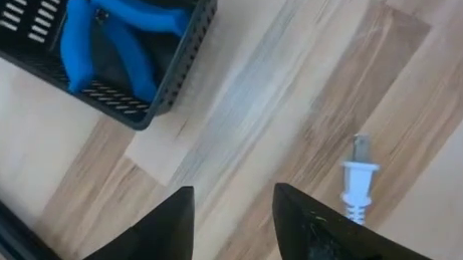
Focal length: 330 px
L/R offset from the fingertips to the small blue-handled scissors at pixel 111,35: 8.1cm to the left.
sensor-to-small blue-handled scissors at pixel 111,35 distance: 23.9cm.
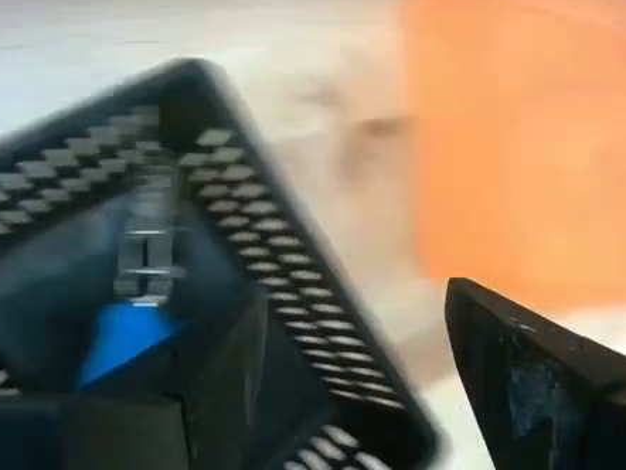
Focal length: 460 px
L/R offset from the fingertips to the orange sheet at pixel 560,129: 13.5cm to the right.
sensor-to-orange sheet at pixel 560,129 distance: 27.8cm.
